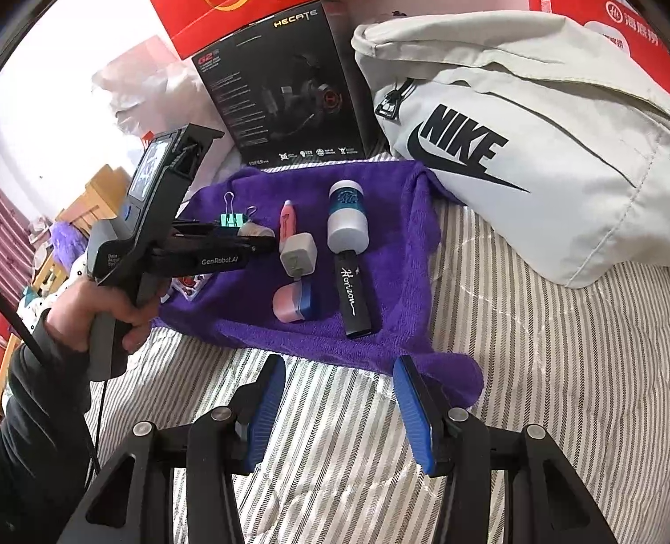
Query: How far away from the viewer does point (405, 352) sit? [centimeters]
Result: 14.2
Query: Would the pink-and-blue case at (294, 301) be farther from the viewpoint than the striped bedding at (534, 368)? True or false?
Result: True
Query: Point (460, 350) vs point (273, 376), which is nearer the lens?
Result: point (273, 376)
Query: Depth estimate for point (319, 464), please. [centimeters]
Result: 15.0
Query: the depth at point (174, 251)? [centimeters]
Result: 15.6
